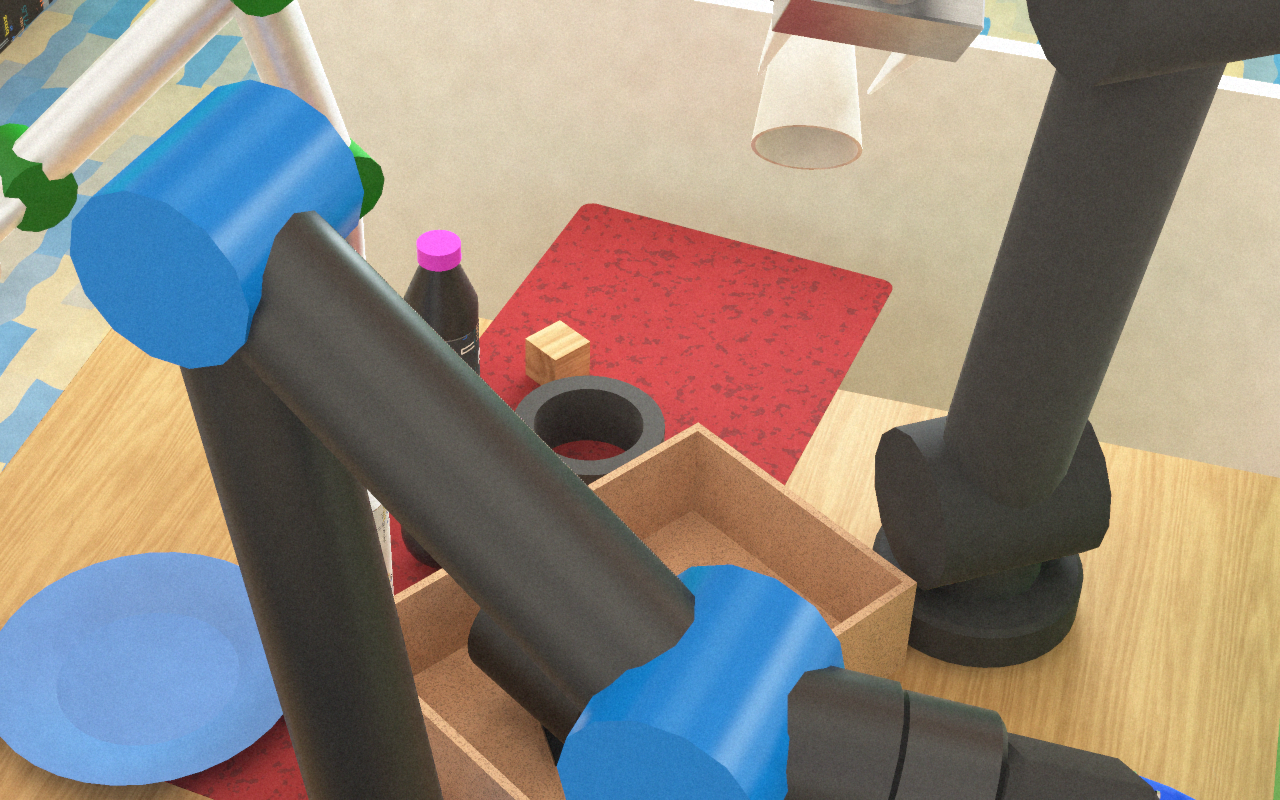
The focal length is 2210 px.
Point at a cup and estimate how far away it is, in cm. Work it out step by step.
Pixel: (806, 100)
Edge pixels: (761, 96), (859, 112)
Span in the image = sqrt((859 - 761)^2 + (112 - 96)^2) = 99 px
Real span: about 7.0 cm
Distance from the camera = focal length * real span / span in the image = 2210 * 7.0 / 99 = 156.3 cm
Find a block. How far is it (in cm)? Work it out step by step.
Pixel: (556, 354)
Edge pixels: (525, 358), (589, 344)
Span in the image = sqrt((589 - 525)^2 + (358 - 344)^2) = 66 px
Real span: about 4.9 cm
Distance from the camera = focal length * real span / span in the image = 2210 * 4.9 / 66 = 164.1 cm
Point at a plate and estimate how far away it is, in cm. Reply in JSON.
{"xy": [136, 671], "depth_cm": 139.8}
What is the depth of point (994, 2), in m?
3.574
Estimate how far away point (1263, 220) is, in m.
1.735
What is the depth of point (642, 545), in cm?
85.4
